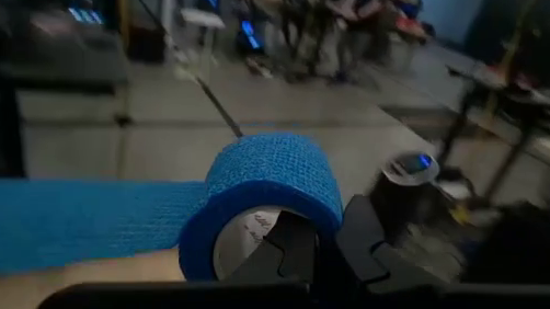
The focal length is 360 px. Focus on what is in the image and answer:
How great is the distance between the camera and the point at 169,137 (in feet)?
8.667

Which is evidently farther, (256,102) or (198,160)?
(256,102)

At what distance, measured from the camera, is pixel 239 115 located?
128.51 inches

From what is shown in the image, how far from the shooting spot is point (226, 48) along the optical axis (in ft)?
15.738

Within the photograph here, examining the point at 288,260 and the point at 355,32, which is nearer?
the point at 288,260

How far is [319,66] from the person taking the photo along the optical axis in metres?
4.662

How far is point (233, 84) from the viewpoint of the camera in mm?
3922

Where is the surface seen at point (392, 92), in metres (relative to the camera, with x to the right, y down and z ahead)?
(1.652, -0.869, 4.945)

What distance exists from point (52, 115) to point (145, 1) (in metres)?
2.502

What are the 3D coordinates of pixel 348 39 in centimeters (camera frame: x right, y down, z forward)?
(91.9, -142.4, 437.5)

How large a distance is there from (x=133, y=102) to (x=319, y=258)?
3160 mm

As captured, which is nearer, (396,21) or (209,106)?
(209,106)

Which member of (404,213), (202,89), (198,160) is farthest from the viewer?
(202,89)

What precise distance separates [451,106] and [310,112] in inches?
82.53

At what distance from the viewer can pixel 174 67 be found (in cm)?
378.8

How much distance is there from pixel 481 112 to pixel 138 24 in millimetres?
3292

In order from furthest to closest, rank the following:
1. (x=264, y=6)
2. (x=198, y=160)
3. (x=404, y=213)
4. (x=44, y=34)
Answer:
(x=264, y=6) → (x=198, y=160) → (x=44, y=34) → (x=404, y=213)

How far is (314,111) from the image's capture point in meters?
3.865

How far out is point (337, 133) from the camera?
3493 millimetres

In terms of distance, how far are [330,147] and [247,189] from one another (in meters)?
3.142

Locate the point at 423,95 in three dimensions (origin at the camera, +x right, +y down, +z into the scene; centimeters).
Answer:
(204.6, -80.8, 484.8)

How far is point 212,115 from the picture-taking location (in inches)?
123.03

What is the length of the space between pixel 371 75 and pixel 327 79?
2.490 feet
